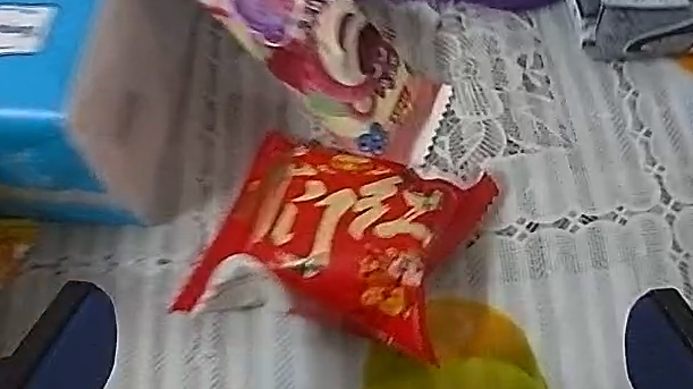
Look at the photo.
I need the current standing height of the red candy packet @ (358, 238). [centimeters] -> 2.4
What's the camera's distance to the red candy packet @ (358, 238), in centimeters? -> 14.8
